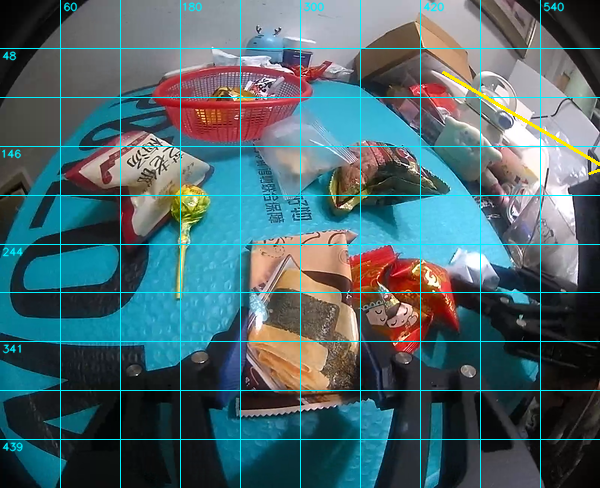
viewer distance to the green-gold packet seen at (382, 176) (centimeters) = 16.3
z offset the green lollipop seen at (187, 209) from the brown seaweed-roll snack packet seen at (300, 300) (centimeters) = 2.7
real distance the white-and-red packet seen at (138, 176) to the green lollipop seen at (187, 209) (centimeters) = 4.1
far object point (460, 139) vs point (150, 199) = point (460, 139)
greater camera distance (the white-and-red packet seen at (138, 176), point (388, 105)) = point (388, 105)
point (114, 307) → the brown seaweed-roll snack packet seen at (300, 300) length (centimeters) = 11.8
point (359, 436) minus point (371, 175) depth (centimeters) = -6.6
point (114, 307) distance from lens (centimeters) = 10.9
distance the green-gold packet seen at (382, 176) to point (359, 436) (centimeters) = 17.8
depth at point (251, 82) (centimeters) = 25.0
